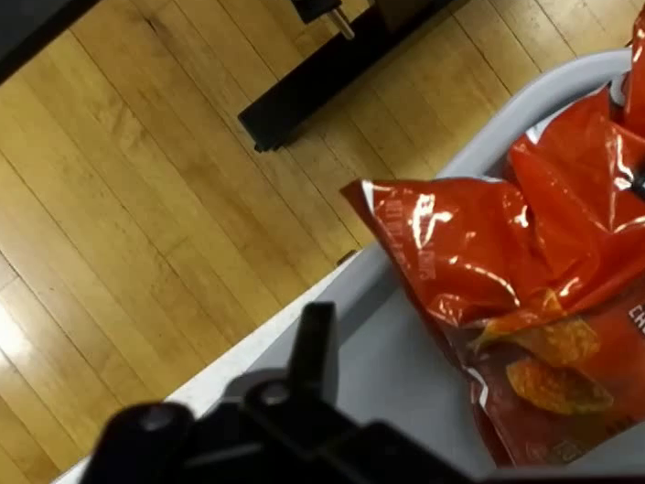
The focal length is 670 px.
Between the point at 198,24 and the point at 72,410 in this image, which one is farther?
the point at 72,410

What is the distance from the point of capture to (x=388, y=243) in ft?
0.676

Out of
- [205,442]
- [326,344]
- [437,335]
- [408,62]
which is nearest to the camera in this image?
[205,442]

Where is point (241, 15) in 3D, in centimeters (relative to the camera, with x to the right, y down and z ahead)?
(-13.3, -37.8, 113.9)

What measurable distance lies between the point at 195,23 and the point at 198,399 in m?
0.986

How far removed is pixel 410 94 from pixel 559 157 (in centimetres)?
93.0

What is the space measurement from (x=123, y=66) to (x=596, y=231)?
1.120 metres

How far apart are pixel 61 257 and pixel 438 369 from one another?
1.105 meters

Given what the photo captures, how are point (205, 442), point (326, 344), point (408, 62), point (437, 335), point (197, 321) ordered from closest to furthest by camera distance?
point (205, 442)
point (326, 344)
point (437, 335)
point (408, 62)
point (197, 321)

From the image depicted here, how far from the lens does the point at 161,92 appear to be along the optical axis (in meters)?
1.178

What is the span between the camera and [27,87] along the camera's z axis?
1220 millimetres

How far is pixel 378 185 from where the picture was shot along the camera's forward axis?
0.668ft

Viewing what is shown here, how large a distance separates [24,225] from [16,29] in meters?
1.050

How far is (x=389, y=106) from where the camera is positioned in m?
1.112

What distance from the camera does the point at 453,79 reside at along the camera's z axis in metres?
1.089

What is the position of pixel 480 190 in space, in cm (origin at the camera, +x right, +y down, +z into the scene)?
(5.0, -1.6, 20.7)

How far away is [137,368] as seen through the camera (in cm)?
124.0

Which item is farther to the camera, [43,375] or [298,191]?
[43,375]

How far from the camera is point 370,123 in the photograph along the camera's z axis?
1120 mm

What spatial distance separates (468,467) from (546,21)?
95.8 centimetres

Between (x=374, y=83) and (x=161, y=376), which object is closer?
(x=374, y=83)

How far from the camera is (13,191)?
1246 millimetres

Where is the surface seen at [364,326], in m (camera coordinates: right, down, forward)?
(0.017, 0.033, 0.265)
